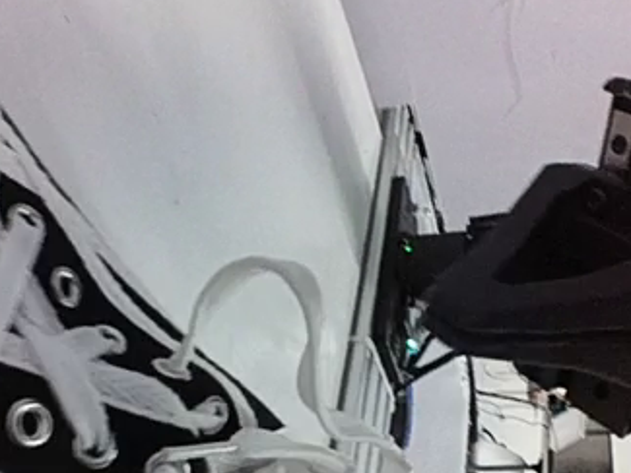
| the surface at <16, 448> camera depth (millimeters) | 101 |
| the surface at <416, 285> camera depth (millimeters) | 558 |
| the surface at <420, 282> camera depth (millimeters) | 555 |
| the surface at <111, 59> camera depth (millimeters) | 233 |
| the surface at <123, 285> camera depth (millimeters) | 150 |
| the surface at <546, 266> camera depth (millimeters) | 161 |
